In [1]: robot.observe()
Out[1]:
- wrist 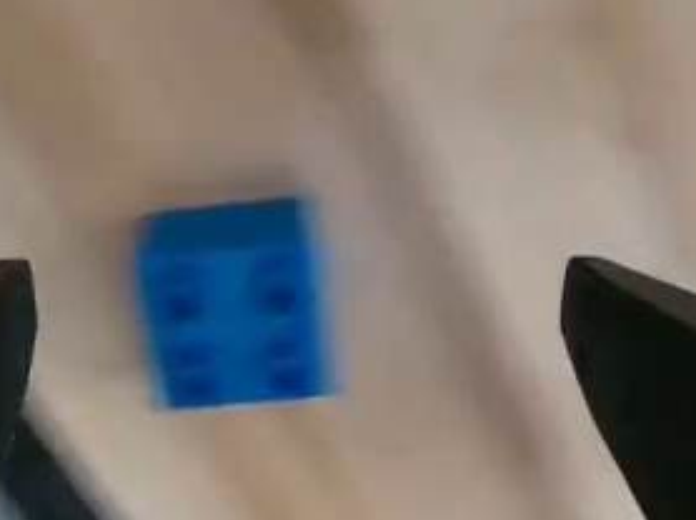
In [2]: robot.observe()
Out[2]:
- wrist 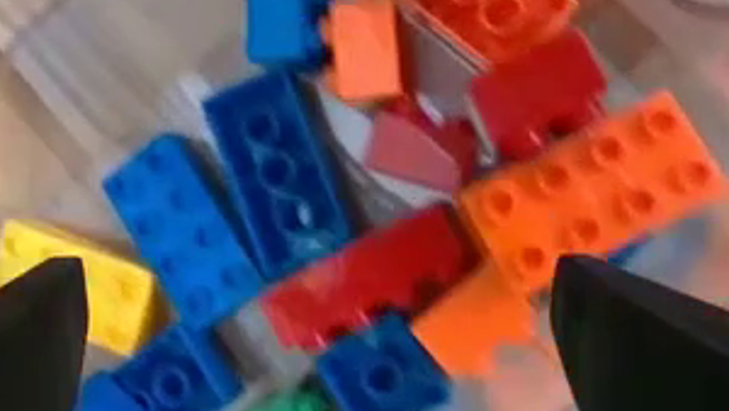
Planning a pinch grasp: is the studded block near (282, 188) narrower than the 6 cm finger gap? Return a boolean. true
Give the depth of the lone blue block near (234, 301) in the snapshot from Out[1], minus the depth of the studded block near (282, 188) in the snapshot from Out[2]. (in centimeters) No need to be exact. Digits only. -11
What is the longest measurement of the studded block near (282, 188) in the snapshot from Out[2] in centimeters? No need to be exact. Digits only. 6
